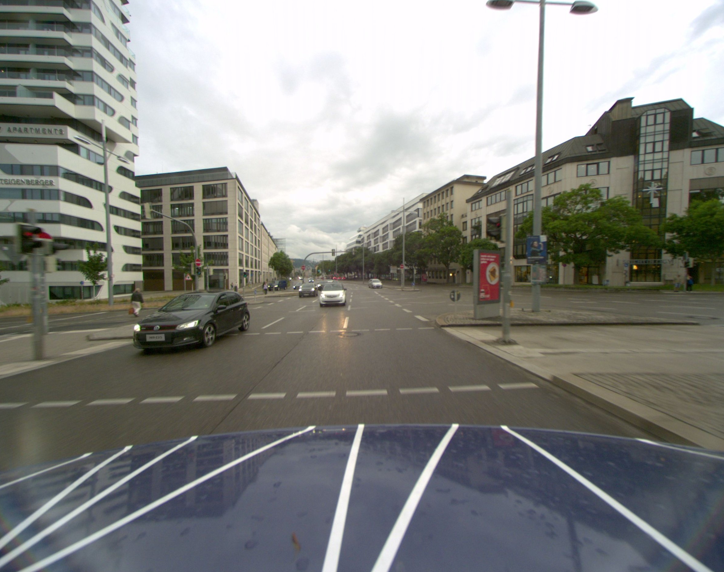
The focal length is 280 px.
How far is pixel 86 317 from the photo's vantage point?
58.0ft

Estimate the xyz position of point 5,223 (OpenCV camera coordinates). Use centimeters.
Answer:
(-4569, -801, 3546)

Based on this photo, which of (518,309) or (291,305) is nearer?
(518,309)

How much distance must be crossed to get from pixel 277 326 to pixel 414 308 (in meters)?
7.69

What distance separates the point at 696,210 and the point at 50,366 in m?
49.9

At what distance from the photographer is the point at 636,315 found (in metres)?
11.9

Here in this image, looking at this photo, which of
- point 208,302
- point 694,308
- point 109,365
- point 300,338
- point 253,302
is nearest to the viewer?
point 109,365

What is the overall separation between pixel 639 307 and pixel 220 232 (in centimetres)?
6138

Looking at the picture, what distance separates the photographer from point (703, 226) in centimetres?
2823

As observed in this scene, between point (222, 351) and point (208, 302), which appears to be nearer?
point (222, 351)

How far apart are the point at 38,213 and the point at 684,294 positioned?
6983 centimetres

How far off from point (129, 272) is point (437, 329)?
5733 centimetres

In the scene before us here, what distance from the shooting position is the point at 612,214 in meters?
35.0

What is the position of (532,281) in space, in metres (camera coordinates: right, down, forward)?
(7.03, -0.19, 11.49)

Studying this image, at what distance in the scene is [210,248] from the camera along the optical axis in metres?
57.2

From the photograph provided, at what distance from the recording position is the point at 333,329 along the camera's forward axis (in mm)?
10048

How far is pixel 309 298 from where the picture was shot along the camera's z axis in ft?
92.1

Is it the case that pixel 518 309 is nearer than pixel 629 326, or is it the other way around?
pixel 629 326

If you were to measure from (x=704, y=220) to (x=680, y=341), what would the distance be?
3508cm

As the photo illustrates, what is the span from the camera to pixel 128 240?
47.3 metres

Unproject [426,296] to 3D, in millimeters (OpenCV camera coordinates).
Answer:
(5638, 936, 24615)

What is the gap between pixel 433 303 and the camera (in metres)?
18.2

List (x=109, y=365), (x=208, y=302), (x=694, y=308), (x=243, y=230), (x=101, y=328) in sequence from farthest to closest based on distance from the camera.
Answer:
1. (x=243, y=230)
2. (x=694, y=308)
3. (x=101, y=328)
4. (x=208, y=302)
5. (x=109, y=365)
